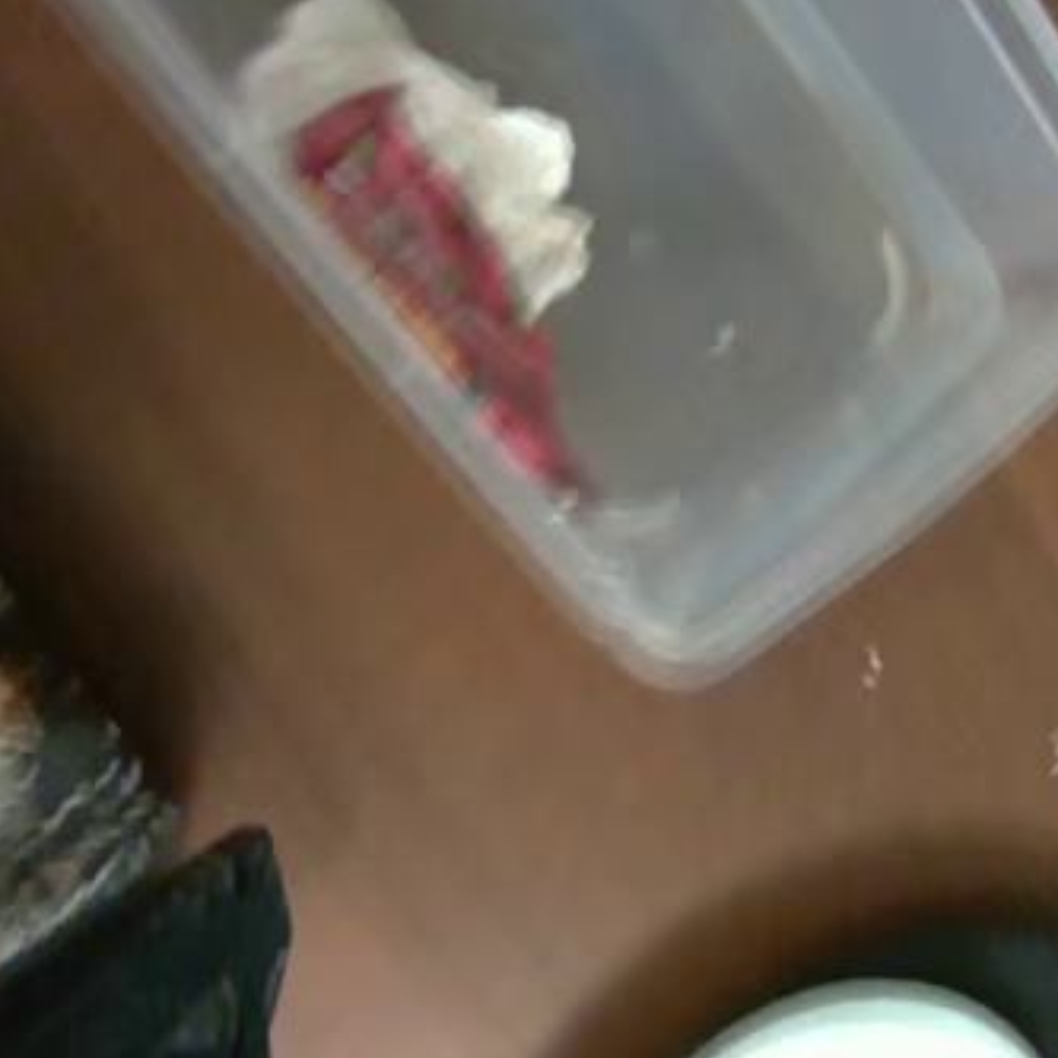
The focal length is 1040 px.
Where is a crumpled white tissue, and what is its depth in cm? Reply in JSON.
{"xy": [443, 131], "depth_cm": 32.5}
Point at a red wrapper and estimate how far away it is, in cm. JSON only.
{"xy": [430, 258], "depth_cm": 33.2}
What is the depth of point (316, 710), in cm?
33.2
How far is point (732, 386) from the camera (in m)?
0.36
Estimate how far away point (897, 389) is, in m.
0.38
